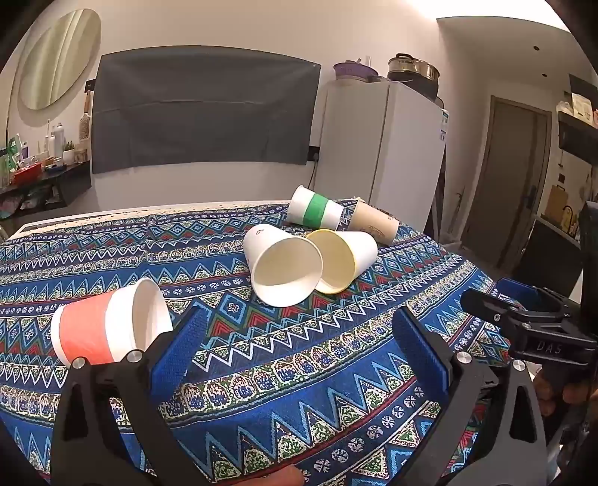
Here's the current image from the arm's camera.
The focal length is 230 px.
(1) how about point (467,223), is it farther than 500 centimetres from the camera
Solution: No.
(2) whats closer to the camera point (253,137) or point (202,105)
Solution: Point (202,105).
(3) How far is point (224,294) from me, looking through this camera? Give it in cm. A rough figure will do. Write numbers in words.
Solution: Twenty-three centimetres.
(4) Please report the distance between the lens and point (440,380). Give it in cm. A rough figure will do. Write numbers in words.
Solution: Six centimetres.
